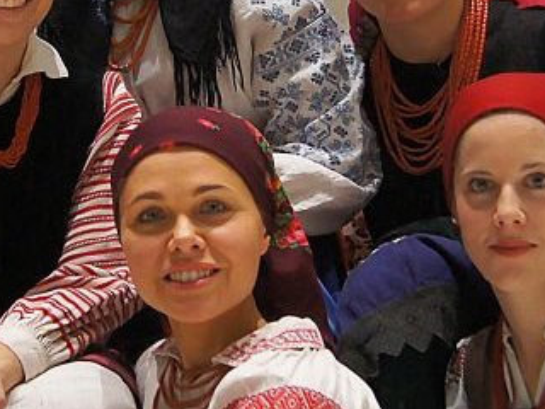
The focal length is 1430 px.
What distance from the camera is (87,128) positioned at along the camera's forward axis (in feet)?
6.61

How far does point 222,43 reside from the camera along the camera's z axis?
7.49ft

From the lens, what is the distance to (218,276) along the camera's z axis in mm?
1636

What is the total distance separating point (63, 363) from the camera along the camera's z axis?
5.91 ft

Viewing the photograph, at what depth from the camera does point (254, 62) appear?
2294mm

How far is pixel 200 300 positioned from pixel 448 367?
419 millimetres

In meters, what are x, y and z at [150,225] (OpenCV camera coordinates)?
(-0.14, 0.02, 1.66)

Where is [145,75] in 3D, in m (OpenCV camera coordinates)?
(-0.20, -0.21, 2.29)

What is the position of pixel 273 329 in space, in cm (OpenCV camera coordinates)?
(0, 15, 170)

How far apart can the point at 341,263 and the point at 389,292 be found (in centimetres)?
32

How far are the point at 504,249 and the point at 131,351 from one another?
1.83 ft

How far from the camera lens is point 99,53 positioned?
7.33ft

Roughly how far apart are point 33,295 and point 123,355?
15 centimetres

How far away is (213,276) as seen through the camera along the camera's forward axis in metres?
1.63

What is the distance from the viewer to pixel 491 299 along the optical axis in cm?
192

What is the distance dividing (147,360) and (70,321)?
110 mm

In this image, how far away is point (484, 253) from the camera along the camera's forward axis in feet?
5.72

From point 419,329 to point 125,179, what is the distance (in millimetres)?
439
